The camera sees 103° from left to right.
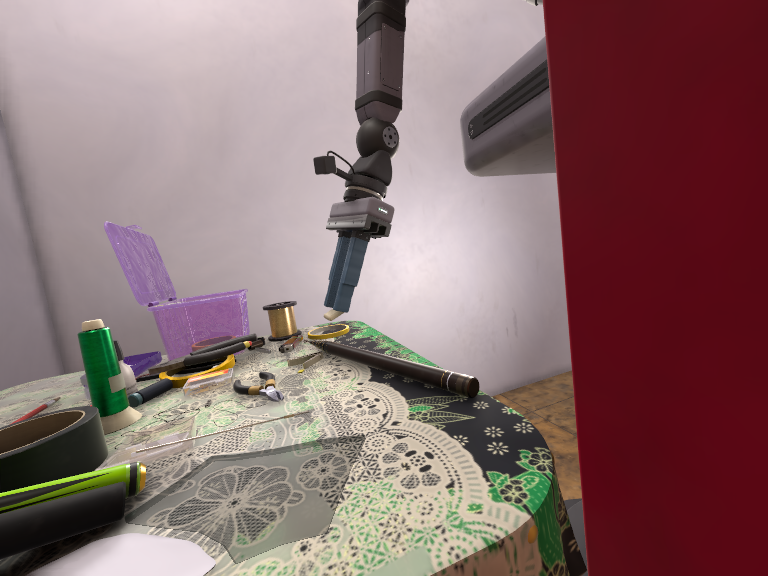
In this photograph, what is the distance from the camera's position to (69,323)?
0.768 m

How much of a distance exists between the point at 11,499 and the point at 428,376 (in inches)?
11.83

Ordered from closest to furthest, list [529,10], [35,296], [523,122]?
1. [523,122]
2. [35,296]
3. [529,10]

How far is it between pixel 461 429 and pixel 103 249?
97.0 cm

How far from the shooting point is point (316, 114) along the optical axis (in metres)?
0.938

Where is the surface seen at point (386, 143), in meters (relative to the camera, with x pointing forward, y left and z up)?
(0.477, -0.004, 0.225)

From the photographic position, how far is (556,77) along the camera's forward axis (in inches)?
2.97

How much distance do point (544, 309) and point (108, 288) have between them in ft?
4.784

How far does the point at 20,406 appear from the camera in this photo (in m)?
0.447

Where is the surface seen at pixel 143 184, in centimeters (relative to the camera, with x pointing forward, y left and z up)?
(80.4, 63.1, 27.1)

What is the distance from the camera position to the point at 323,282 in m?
0.969

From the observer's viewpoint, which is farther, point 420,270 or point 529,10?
point 529,10

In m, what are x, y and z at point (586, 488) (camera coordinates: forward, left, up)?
(0.086, -0.057, -0.056)

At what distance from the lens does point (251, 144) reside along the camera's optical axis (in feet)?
2.899

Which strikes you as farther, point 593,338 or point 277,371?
point 277,371

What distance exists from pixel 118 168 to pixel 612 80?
3.471ft

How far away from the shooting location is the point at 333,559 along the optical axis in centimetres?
15.0

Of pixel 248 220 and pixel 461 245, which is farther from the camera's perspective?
pixel 461 245

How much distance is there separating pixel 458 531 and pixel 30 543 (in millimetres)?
229

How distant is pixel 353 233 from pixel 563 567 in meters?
0.418

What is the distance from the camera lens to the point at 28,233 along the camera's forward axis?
0.730m

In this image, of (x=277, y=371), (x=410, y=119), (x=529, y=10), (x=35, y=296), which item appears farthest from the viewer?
(x=529, y=10)

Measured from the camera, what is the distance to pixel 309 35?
36.26 inches
